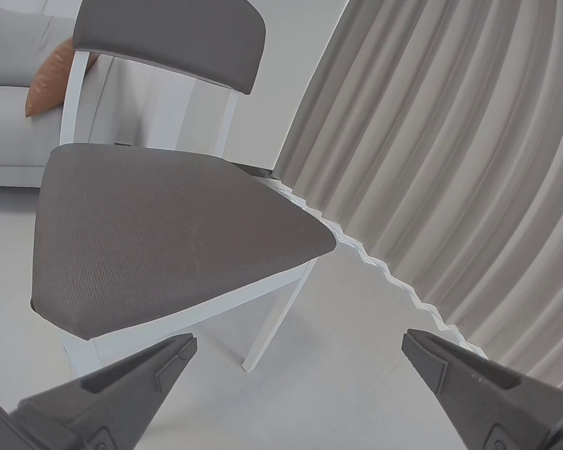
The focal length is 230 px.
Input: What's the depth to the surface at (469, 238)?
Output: 978 millimetres
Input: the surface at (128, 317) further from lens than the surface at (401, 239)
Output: No
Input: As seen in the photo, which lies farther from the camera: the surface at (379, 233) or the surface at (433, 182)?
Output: The surface at (379, 233)
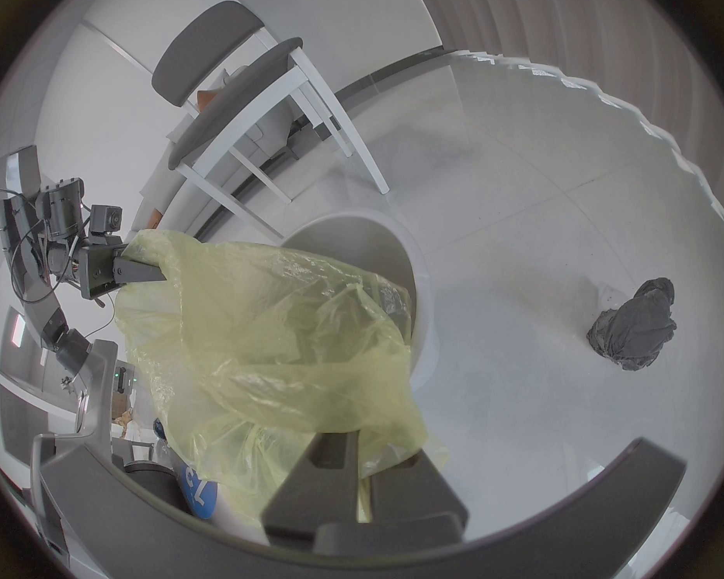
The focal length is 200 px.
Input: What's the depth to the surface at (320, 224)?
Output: 225 millimetres
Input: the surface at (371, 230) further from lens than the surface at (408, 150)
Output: No
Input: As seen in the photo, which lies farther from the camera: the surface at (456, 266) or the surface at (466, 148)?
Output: The surface at (466, 148)
